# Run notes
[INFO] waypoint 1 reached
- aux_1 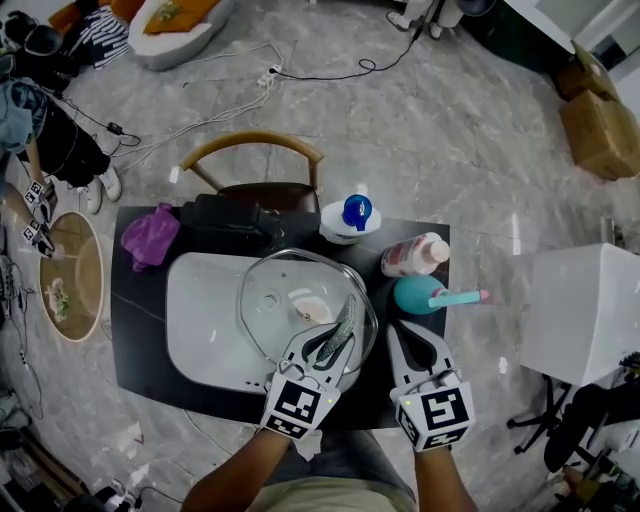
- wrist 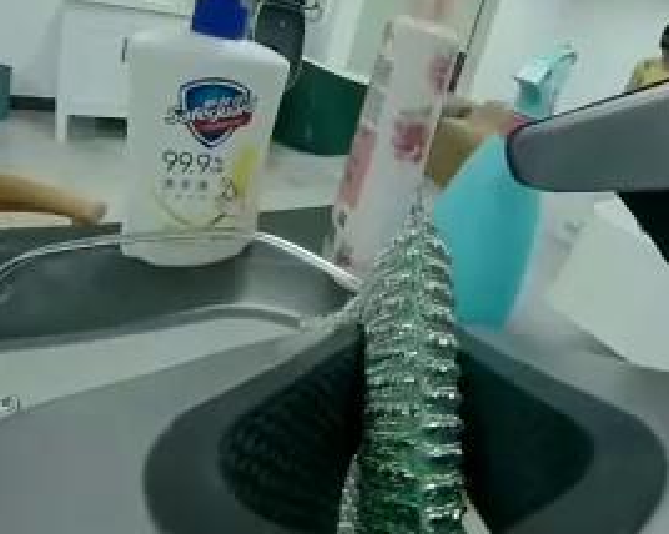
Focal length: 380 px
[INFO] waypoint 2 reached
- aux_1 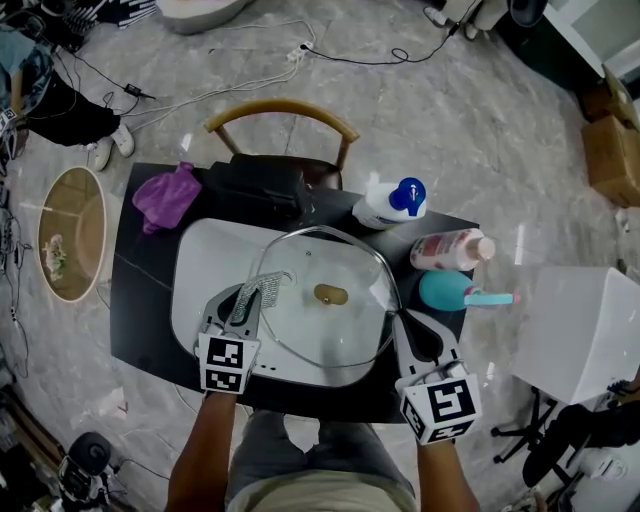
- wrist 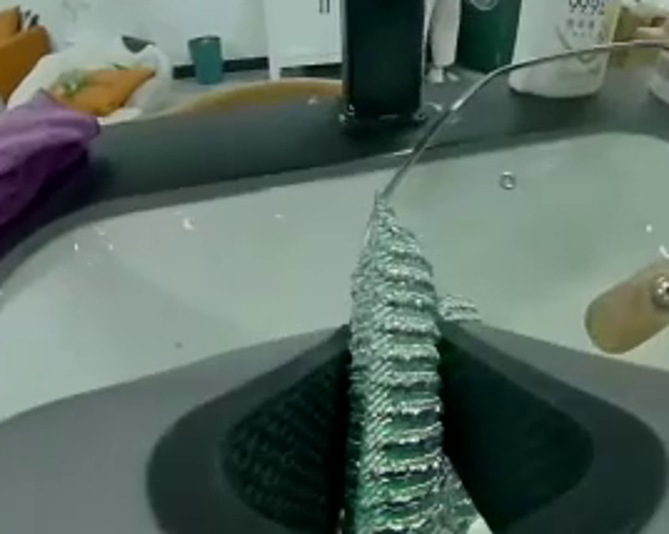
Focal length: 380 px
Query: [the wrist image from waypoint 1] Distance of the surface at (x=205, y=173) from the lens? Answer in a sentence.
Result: The surface at (x=205, y=173) sits about 21 centimetres away.
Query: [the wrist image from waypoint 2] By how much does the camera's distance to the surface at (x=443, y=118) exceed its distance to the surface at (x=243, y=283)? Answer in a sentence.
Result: My estimate is 3 centimetres.
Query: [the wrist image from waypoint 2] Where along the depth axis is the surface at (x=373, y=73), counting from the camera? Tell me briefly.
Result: 19 centimetres, roughly.
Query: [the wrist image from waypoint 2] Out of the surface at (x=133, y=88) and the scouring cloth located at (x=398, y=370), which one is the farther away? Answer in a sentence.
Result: The surface at (x=133, y=88) is further.
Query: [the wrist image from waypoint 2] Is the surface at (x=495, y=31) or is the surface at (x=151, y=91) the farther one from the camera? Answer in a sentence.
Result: That would be the surface at (x=495, y=31).
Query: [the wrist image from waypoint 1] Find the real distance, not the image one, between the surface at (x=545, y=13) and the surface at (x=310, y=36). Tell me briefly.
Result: About 299 centimetres.
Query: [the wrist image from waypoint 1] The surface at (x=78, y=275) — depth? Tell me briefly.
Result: 21 centimetres from the camera.
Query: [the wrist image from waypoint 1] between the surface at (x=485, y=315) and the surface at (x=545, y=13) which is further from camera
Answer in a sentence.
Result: It's the surface at (x=545, y=13).
